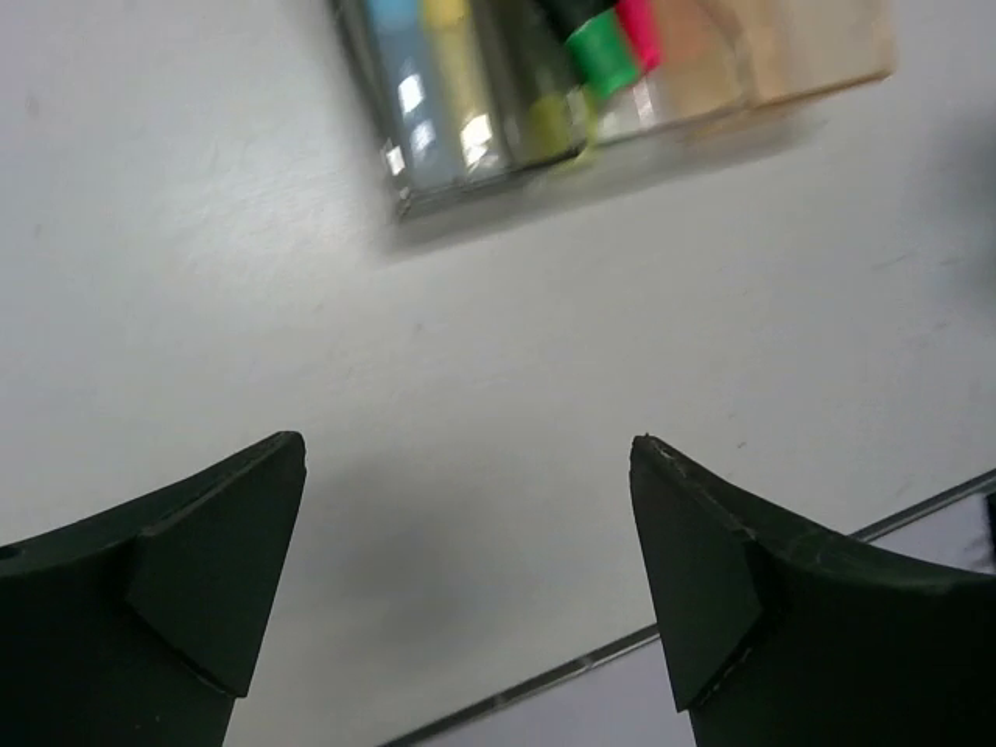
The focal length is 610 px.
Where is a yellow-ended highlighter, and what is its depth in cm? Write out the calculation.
Pixel: (469, 86)
Endpoints: (444, 92), (486, 80)
Apparent size = √((486 − 444)² + (92 − 80)²) = 44 px
Physical size ≈ 2.1 cm
Distance = focal length × physical size ÷ apparent size = 610 × 2.1 ÷ 44 = 29.1 cm
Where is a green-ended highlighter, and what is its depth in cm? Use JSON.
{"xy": [585, 24], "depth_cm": 28.2}
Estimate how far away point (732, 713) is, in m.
0.086
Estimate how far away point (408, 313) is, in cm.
30.5
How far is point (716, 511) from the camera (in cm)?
9.5
